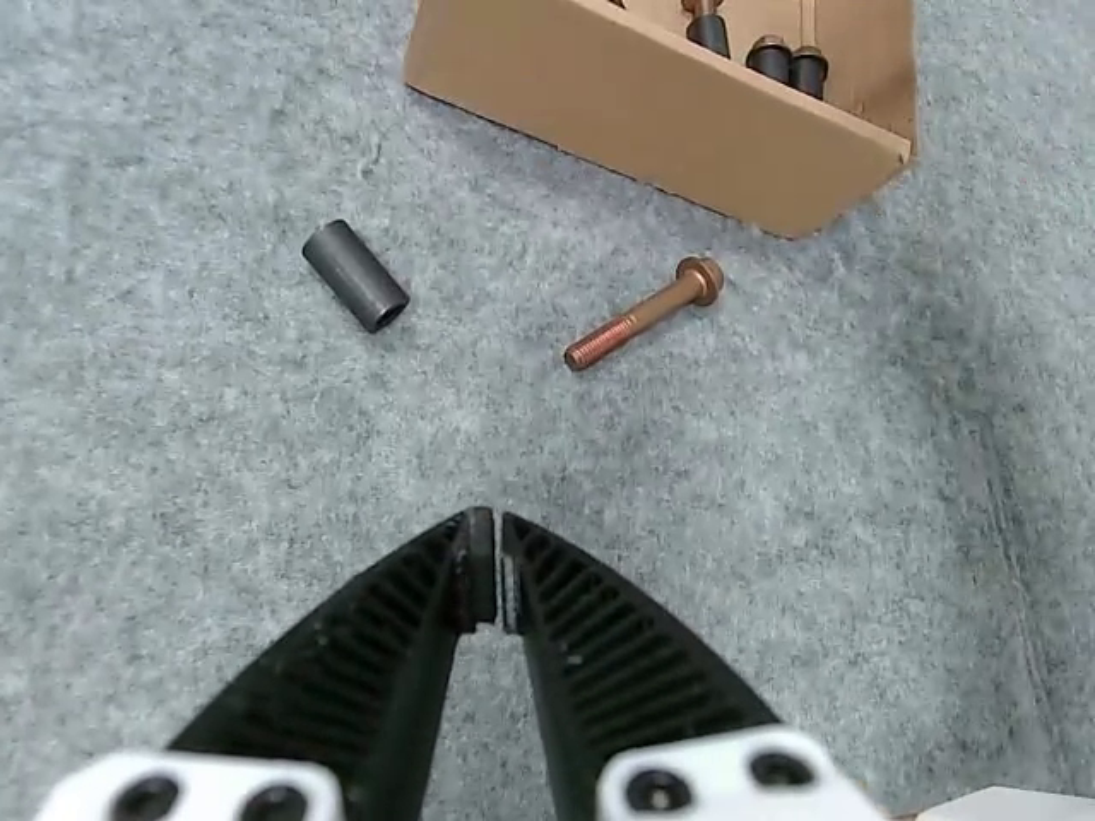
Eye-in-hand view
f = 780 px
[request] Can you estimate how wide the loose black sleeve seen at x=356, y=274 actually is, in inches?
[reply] Approx. 0.7 inches.
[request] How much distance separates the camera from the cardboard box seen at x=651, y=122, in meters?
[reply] Approx. 0.276 meters.
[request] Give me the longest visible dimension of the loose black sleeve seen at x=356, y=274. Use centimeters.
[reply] Approx. 3.7 centimeters.
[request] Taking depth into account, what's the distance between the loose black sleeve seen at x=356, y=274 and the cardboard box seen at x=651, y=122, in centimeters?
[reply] Approx. 11.8 centimeters.
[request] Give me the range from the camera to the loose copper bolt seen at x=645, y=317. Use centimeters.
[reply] Approx. 27.5 centimeters.
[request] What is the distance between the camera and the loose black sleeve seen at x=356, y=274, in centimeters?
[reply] Approx. 24.4 centimeters.
